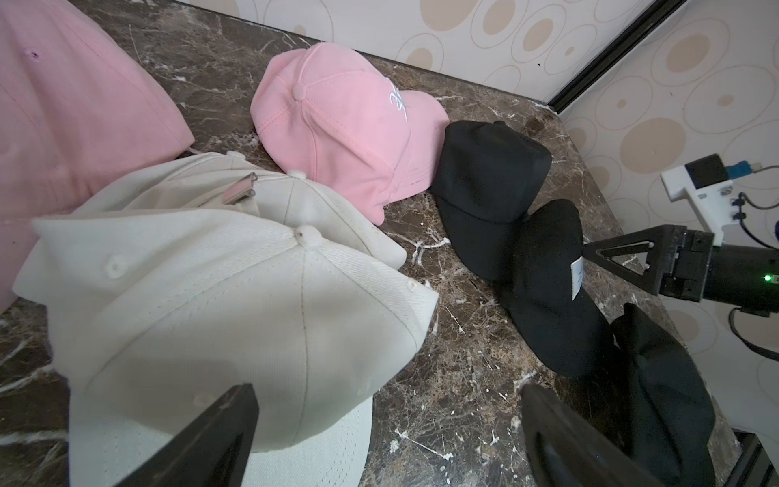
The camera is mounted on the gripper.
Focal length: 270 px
> What depth does the camera see the white tag at in inches? Answer in JSON.
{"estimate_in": 12}
> What depth does the camera see the black cap at (493, 168) at in inches? Answer in JSON.
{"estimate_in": 13}
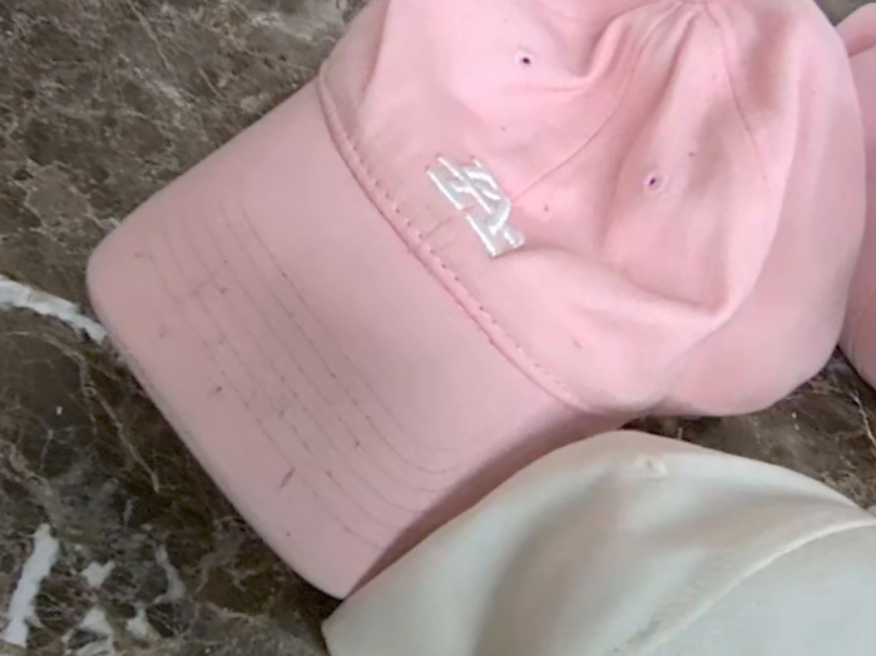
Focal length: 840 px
> What depth does the camera see the tagged cap at (524, 239) at in inches? Answer in JSON.
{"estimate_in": 9}
> What depth does the camera see the cream-white cap lettered COLORADO at in inches? Answer in JSON.
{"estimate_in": 7}
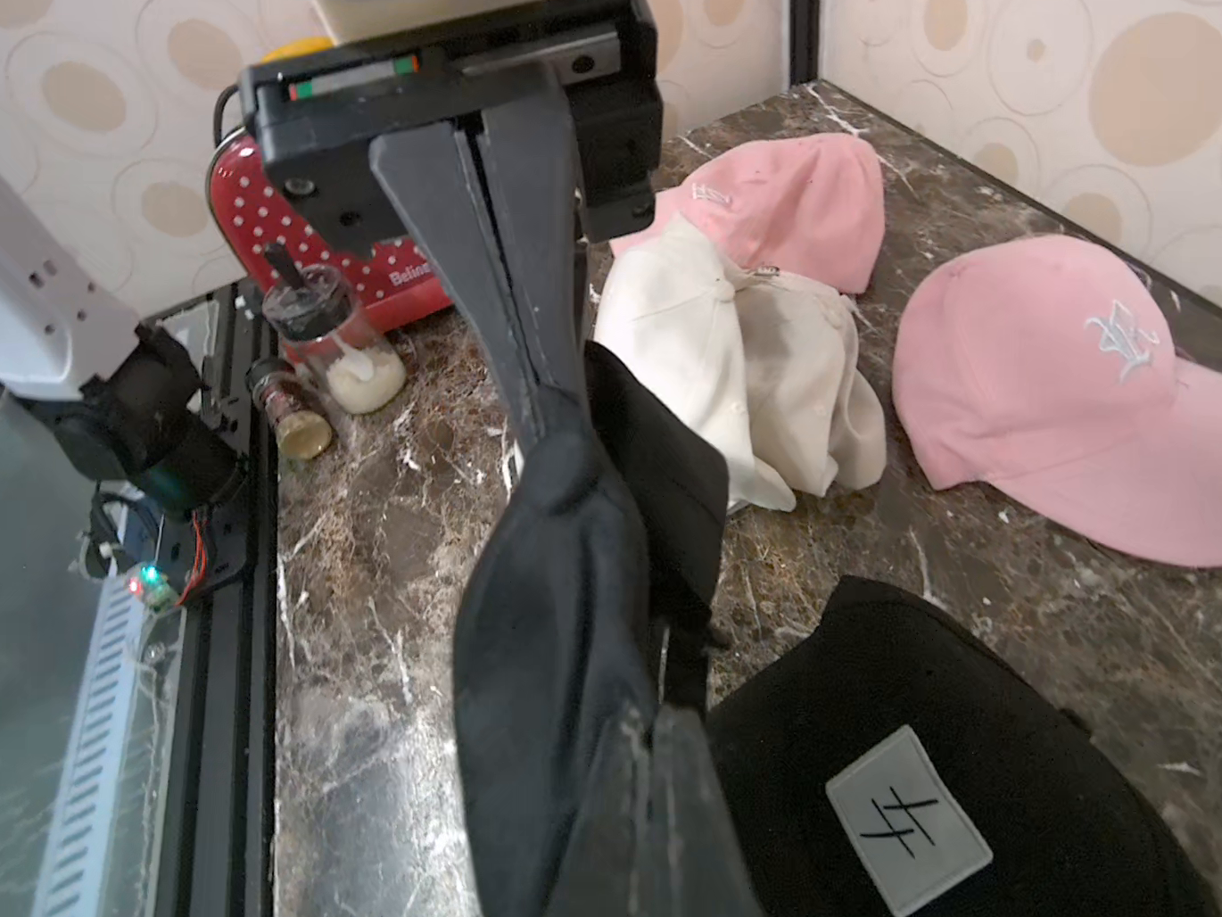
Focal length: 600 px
> What depth does the camera see the tag at (919, 844) at in inches? Answer in JSON.
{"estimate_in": 9}
> What depth does the camera see the pink cap at (1050, 398) at in inches? Answer in JSON.
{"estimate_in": 14}
